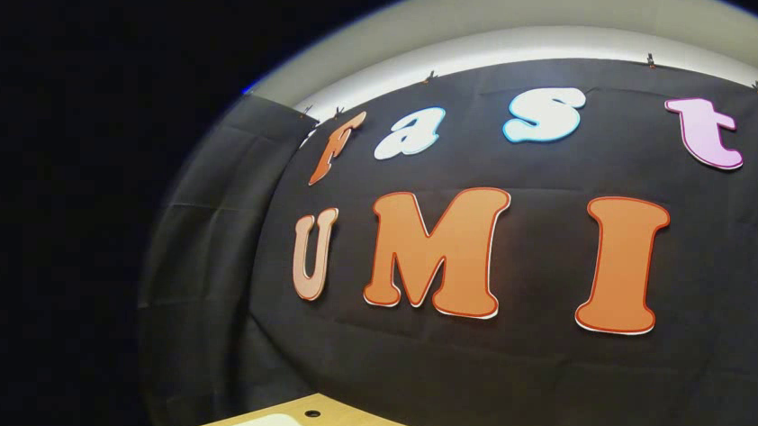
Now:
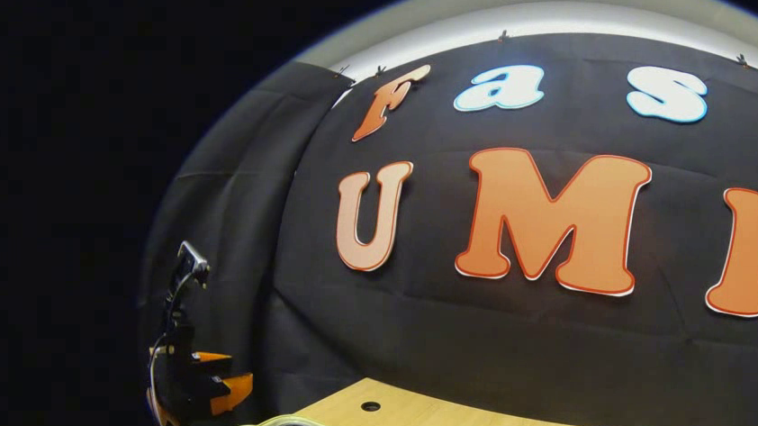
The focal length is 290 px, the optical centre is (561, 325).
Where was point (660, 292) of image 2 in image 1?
[527, 313]
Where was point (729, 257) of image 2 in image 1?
[598, 271]
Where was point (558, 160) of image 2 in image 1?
[436, 198]
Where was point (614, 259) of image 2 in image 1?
[478, 284]
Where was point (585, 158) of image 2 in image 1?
[455, 194]
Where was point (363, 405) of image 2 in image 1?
[306, 413]
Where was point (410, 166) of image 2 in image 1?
[336, 212]
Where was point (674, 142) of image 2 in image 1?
[541, 163]
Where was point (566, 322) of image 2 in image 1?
[446, 344]
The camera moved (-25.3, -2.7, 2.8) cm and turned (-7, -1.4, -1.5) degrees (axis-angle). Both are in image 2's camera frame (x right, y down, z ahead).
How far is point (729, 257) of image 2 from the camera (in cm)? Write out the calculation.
Match in image 1: (598, 271)
Lens distortion: too large to triangulate
Depth ≈ 50.6 cm
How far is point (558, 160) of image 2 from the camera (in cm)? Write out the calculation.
Match in image 1: (436, 198)
Lens distortion: too large to triangulate
Depth ≈ 49.7 cm
